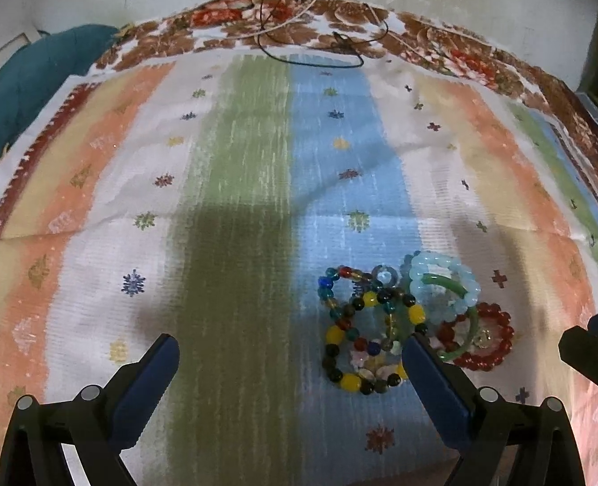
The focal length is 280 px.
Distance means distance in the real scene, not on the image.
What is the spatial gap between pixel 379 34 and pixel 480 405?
0.74 m

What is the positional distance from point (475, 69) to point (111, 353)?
0.89 metres

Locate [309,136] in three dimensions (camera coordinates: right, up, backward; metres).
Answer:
(0.012, 0.121, -0.297)

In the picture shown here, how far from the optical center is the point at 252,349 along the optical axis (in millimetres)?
176

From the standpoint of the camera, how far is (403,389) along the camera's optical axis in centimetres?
16.5

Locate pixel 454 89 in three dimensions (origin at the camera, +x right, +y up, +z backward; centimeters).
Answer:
(32.1, 32.1, -43.5)

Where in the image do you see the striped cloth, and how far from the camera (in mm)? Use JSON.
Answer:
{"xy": [241, 167], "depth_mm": 265}

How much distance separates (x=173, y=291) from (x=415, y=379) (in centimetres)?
17.5

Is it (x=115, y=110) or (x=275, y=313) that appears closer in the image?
(x=275, y=313)

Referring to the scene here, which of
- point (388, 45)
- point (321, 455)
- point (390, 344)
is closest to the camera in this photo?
point (321, 455)

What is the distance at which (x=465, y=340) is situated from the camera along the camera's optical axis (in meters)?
0.18

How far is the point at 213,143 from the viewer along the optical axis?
0.28 m

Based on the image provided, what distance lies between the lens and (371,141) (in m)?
0.30

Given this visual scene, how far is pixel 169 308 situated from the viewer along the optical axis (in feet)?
0.61

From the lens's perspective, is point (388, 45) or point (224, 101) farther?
point (388, 45)

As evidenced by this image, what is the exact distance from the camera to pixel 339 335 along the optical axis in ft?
0.61

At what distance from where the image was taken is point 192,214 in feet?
0.76

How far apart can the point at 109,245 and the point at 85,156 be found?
18.1cm
